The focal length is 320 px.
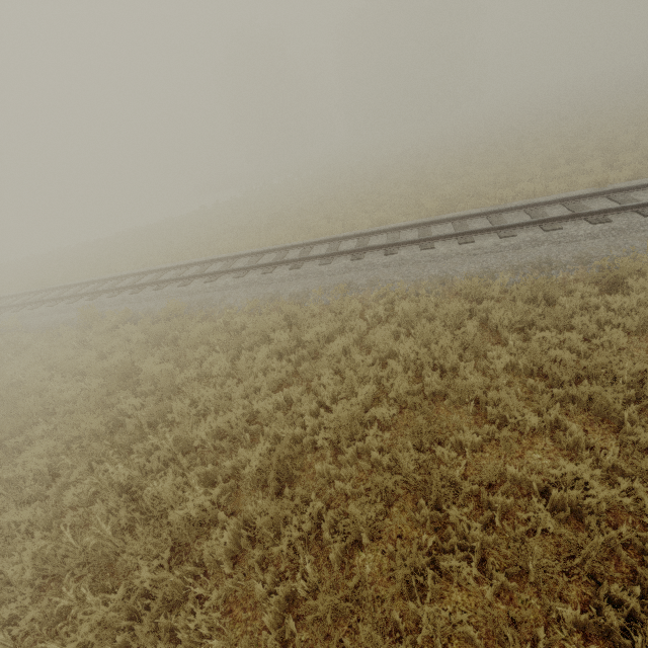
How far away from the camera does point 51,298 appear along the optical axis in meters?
15.0

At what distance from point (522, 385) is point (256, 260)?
10013mm

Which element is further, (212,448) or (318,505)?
(212,448)

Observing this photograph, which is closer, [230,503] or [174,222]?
[230,503]

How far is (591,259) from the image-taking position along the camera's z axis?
7.57 metres

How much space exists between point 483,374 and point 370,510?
3.37 m

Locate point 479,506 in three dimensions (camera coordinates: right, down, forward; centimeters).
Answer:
(201, 236, 419)

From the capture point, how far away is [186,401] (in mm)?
6742

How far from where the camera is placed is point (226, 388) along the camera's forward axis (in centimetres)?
704

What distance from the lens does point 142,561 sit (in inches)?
167

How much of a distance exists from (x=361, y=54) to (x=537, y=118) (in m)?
31.0

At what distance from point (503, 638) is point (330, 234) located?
13.2 m

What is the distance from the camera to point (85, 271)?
21172mm

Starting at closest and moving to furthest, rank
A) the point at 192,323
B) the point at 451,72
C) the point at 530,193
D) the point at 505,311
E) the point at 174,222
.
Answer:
the point at 505,311, the point at 192,323, the point at 530,193, the point at 174,222, the point at 451,72

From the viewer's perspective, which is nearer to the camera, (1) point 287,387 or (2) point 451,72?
(1) point 287,387

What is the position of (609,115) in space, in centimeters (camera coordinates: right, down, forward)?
(1865, -1362, 2120)

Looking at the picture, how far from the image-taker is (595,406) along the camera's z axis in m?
4.68

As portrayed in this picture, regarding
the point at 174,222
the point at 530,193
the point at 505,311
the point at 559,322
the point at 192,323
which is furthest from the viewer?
the point at 174,222

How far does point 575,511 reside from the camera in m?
3.86

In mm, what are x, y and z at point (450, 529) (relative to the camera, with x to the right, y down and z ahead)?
(1486, 2418, 3820)
